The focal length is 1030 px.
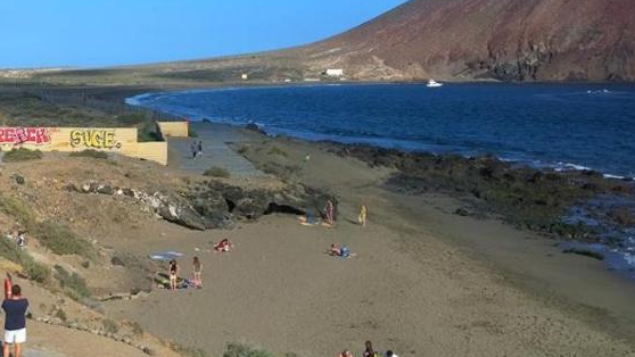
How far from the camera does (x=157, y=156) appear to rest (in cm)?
4635

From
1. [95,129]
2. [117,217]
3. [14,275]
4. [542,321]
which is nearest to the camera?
[14,275]

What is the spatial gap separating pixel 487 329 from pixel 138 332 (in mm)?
9021

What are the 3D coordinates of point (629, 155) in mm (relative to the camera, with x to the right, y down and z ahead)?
(21853, -1580, 77004)

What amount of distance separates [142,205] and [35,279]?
1337 centimetres

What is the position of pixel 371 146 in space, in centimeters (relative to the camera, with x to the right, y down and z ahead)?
(400, -244, 7999)

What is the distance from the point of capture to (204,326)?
22.8 m

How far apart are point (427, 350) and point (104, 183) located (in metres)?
17.1

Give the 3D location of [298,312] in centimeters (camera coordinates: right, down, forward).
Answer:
(-48, 330, 2547)

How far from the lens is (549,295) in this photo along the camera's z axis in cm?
2977

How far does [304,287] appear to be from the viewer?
28264 millimetres

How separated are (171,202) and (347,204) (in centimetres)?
1126

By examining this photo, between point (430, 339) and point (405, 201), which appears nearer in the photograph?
point (430, 339)

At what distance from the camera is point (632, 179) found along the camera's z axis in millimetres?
61699

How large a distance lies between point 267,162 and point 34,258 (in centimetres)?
3113

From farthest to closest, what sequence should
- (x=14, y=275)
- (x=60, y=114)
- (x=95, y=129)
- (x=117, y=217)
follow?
1. (x=60, y=114)
2. (x=95, y=129)
3. (x=117, y=217)
4. (x=14, y=275)

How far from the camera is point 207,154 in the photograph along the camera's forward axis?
2166 inches

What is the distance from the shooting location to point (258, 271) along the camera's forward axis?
29.9 metres

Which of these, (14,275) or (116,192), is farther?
(116,192)

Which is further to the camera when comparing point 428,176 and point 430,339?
point 428,176

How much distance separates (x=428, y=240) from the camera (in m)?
38.0

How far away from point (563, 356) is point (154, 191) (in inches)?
715

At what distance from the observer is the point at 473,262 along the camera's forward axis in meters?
34.3
